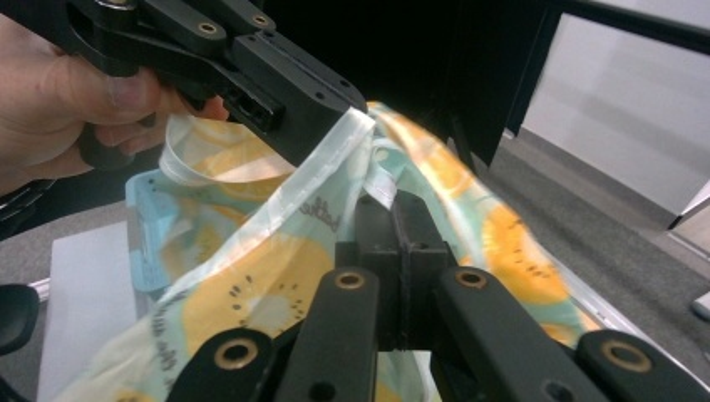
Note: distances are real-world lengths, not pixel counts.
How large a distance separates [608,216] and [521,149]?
512 mm

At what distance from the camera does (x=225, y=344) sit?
56 mm

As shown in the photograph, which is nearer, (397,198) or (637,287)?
(397,198)

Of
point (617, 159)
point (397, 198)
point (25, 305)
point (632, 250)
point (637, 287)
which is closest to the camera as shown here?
point (397, 198)

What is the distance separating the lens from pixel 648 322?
3.724ft

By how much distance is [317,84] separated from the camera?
0.111 meters

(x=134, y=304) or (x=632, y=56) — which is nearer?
(x=134, y=304)

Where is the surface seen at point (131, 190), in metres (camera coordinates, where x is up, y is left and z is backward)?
(0.014, 0.298, -0.484)

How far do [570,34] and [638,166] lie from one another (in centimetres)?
60.9

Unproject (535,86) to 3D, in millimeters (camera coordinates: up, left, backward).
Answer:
(541, -857, -1717)

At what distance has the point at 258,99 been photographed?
0.110 meters

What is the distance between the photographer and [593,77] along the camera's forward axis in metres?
1.480

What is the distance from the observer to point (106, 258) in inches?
19.68

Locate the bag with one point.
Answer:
(277,252)

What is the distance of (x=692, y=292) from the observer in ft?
3.982

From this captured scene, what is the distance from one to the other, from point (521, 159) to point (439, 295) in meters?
1.870

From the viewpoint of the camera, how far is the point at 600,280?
49.00 inches

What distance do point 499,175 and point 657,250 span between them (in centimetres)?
63.9
